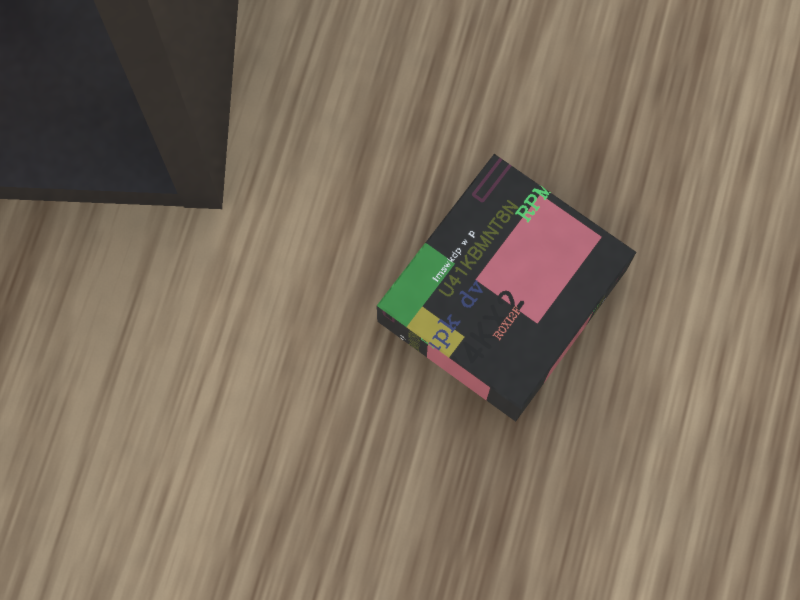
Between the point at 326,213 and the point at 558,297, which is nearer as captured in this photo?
the point at 558,297

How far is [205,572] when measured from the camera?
59.6 centimetres

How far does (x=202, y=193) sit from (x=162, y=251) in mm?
33

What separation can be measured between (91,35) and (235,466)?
196 mm

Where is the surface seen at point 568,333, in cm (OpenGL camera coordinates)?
(6.7, -1.3, -59.3)

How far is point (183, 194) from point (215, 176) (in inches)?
0.71

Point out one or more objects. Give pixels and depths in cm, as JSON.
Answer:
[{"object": "box", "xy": [504, 286], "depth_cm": 59.8}]

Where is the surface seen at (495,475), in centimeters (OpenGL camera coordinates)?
(3.9, -7.2, -60.6)

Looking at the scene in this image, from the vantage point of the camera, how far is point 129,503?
603mm

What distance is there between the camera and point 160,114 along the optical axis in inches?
20.99

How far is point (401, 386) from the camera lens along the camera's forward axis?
616 millimetres

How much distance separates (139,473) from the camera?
1.989 feet

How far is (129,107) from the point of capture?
0.630 m

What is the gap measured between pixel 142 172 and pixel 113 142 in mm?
19

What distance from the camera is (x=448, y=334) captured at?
593mm

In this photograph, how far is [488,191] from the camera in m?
0.608
